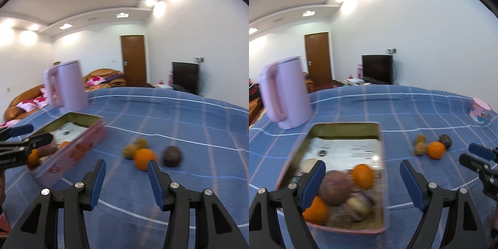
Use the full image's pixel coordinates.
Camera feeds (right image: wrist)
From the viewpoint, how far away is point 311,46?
2.956 m

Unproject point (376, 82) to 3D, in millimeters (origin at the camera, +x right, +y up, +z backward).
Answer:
(58, 690, -1840)

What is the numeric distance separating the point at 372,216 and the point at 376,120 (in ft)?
0.830

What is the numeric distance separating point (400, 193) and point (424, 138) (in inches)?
5.41

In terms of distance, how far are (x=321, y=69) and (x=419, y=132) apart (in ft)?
14.140

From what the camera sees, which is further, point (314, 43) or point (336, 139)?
point (314, 43)

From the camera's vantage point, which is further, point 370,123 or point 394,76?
point 394,76

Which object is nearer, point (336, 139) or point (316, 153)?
point (316, 153)

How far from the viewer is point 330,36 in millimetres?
3135

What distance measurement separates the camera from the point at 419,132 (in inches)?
11.47

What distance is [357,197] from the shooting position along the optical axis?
0.124m

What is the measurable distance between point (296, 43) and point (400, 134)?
4.381 m

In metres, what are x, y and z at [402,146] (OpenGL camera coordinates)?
(0.063, -0.048, -0.247)

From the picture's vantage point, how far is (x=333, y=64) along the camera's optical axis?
3641 mm

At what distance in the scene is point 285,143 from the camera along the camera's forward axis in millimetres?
238

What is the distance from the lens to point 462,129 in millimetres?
309

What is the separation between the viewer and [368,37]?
5.876 ft
